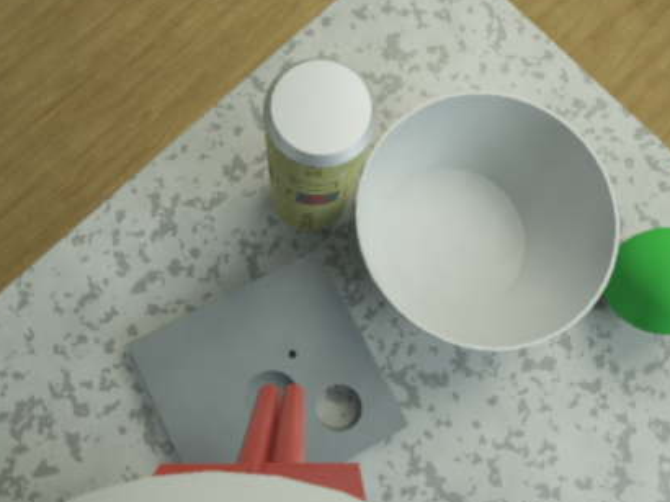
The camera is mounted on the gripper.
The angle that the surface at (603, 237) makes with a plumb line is 9 deg.
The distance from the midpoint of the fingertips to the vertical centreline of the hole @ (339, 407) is 1.5in.
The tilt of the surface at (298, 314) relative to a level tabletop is 0 deg.
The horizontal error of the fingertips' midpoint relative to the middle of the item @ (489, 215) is 6.1in.
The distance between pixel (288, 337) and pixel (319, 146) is 5.7in.
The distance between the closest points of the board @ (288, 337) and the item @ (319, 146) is 0.6in.
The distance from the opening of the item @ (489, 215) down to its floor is 2.4in.
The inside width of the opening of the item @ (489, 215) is 6.0in.
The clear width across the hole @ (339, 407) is 1.2in.
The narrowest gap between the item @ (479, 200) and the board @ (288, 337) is 1.1in.
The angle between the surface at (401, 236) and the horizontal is 0 deg.
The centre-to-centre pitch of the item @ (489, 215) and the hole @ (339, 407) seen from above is 5.6in.
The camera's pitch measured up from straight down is 13 deg.
